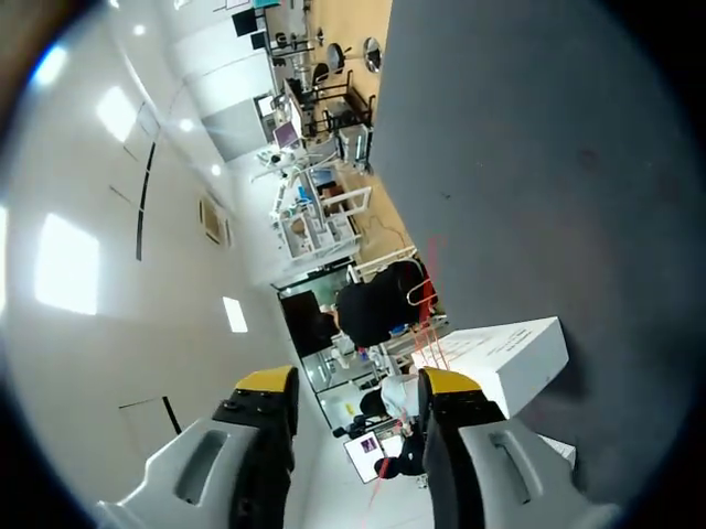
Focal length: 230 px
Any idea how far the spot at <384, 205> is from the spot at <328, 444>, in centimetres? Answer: Around 520.8 centimetres, point to point.
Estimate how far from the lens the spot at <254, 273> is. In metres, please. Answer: 4.717 metres, roughly.
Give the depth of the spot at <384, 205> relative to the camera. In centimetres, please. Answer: 282.9 centimetres, roughly.
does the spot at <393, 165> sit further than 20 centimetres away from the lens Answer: yes
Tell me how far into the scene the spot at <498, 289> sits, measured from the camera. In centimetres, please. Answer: Somewhere near 28.8 centimetres.
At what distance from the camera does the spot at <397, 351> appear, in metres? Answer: The depth is 1.867 metres.
